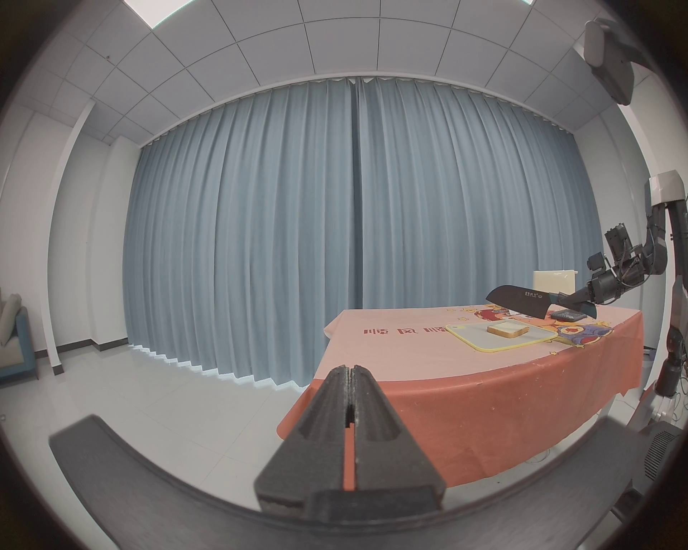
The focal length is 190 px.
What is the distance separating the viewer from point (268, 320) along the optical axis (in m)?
1.346

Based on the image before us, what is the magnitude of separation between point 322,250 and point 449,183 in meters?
1.106

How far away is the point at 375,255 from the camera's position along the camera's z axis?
4.197 ft

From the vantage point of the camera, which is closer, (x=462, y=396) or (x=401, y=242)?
(x=462, y=396)

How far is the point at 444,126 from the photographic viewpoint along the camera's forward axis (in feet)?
4.100

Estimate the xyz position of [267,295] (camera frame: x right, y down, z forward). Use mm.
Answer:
(-583, 161, 1348)

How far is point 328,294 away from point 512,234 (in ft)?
5.205

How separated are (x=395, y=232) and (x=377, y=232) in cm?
13.1

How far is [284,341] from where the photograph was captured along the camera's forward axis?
1371 millimetres

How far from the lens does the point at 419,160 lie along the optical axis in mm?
1260

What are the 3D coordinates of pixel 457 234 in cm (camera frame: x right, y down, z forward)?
(83.6, -29.7, 123.8)

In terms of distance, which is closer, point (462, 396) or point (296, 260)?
point (462, 396)

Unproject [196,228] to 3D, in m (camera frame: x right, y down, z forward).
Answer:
(-1.344, -0.413, 1.387)

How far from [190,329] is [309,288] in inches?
50.50

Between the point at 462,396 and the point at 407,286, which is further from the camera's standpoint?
the point at 407,286

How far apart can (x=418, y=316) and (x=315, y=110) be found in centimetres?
187.3

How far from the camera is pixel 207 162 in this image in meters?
1.390

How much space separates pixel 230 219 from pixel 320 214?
78.3 cm

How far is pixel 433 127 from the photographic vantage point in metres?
1.247

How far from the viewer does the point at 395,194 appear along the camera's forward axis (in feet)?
4.161

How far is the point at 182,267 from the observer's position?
4.586 feet
